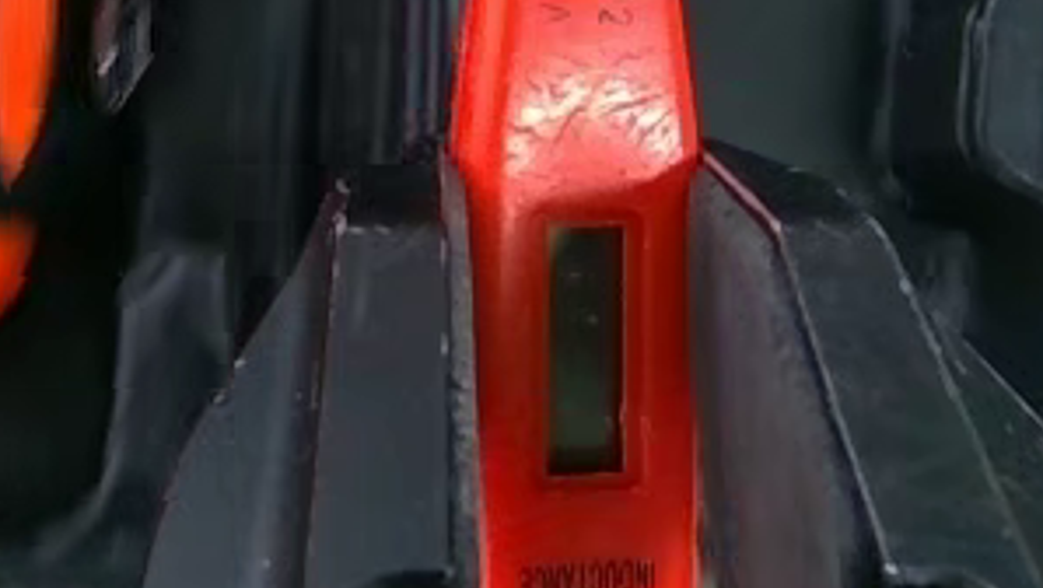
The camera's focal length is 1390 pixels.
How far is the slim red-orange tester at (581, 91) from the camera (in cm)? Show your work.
True size: about 1.6 cm
Edge pixels: (460, 91), (687, 91)
Size in the image = 687 - 460 = 227 px
Distance = focal length * true size / size in the image = 1390 * 1.6 / 227 = 9.8 cm
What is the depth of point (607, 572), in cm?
9.5
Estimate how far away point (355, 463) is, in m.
0.064
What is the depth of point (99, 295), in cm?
13.2
